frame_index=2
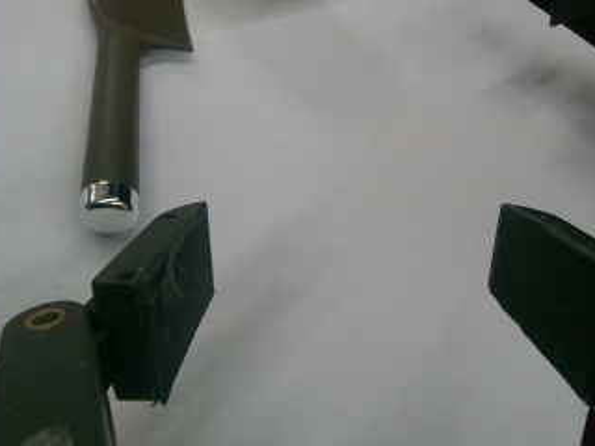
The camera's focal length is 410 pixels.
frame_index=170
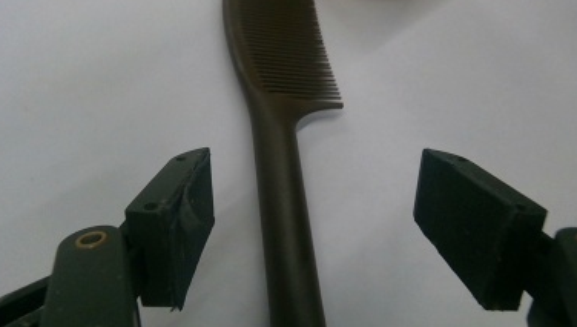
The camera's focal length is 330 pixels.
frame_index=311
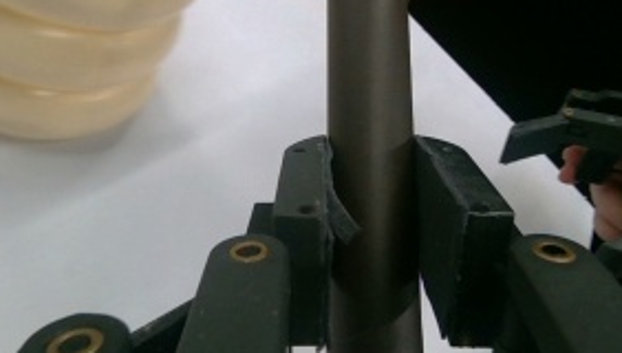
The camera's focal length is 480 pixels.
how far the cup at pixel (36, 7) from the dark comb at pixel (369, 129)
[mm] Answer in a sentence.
The distance from the cup at pixel (36, 7) to the dark comb at pixel (369, 129) is 113 mm.
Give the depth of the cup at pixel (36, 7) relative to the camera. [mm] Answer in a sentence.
The range from the camera to the cup at pixel (36, 7) is 141 mm.
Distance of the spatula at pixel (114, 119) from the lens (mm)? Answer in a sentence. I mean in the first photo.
The spatula at pixel (114, 119) appears at a camera distance of 160 mm.
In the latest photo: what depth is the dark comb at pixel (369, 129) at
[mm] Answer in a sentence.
Looking through the camera, the dark comb at pixel (369, 129) is about 88 mm away.
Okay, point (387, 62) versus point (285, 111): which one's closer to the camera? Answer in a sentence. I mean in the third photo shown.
When point (387, 62) and point (285, 111) are compared by distance to the camera, the closer is point (387, 62).
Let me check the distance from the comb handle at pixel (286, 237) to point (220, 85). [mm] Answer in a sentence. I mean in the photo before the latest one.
The Euclidean distance from the comb handle at pixel (286, 237) to point (220, 85) measures 81 mm.
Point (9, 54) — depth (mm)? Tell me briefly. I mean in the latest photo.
Looking through the camera, point (9, 54) is about 158 mm away.
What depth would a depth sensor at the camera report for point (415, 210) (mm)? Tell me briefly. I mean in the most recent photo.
The camera sees point (415, 210) at a depth of 91 mm.
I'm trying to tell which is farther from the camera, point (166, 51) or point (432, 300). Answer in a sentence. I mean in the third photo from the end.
Of the pair point (166, 51) and point (432, 300), the one farther out is point (166, 51).
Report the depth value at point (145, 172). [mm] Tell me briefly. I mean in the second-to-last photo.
In camera coordinates, point (145, 172) has a depth of 136 mm.
